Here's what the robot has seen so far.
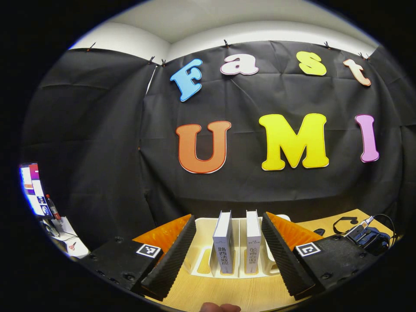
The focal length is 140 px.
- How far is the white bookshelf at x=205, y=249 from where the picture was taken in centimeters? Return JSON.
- {"result_cm": 41.1}
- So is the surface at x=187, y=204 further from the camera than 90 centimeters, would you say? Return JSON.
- {"result": false}
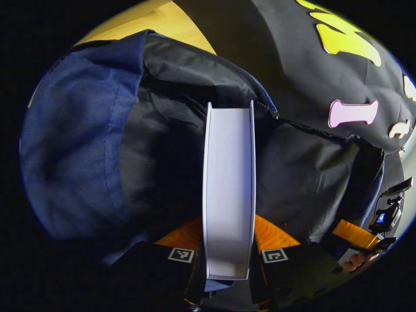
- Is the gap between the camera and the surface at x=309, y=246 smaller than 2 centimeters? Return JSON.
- {"result": false}
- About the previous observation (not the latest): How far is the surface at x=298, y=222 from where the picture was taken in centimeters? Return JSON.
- {"result_cm": 49.6}
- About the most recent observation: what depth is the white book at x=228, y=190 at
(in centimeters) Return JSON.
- {"result_cm": 9.8}
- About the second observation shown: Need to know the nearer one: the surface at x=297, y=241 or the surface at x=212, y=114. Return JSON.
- {"result": "surface at x=297, y=241"}
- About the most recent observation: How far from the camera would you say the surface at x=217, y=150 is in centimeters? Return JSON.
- {"result_cm": 10.7}
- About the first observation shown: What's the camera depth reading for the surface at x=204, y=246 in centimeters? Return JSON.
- {"result_cm": 42.3}
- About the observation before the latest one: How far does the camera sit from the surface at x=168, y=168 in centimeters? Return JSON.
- {"result_cm": 71.7}
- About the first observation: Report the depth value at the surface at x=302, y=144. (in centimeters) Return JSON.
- {"result_cm": 49.1}
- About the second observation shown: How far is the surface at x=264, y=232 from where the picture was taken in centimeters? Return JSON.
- {"result_cm": 9.2}
